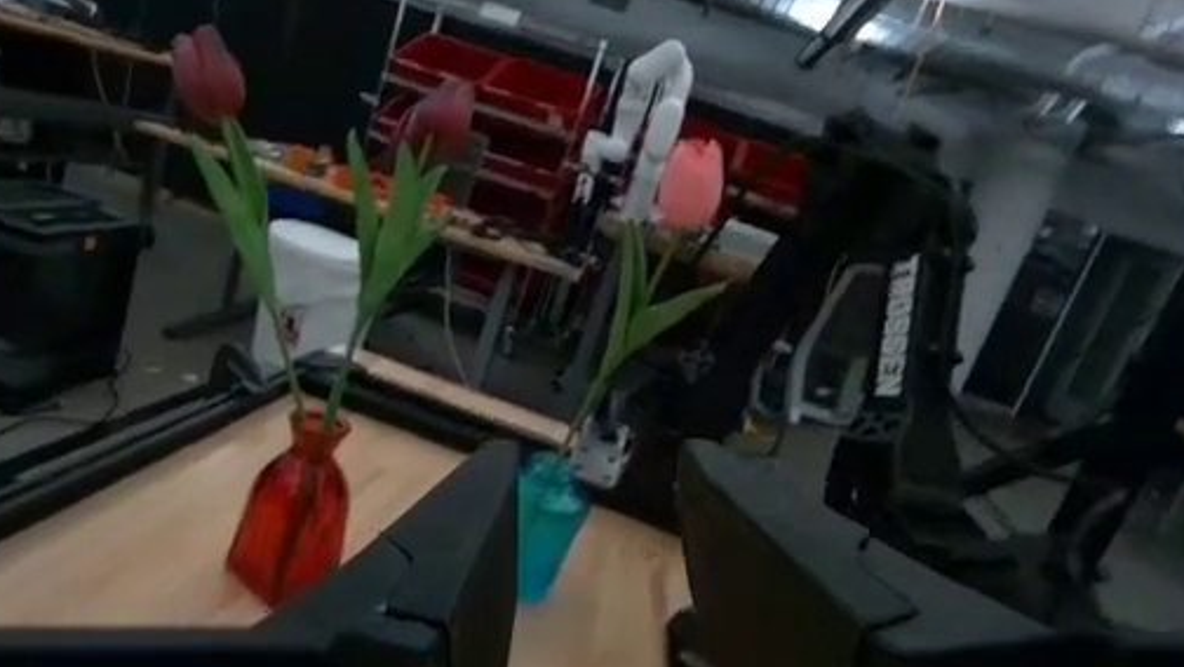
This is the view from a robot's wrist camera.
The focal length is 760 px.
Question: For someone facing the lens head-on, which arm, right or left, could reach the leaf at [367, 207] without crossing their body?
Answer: right

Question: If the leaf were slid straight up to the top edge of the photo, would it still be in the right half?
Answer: no

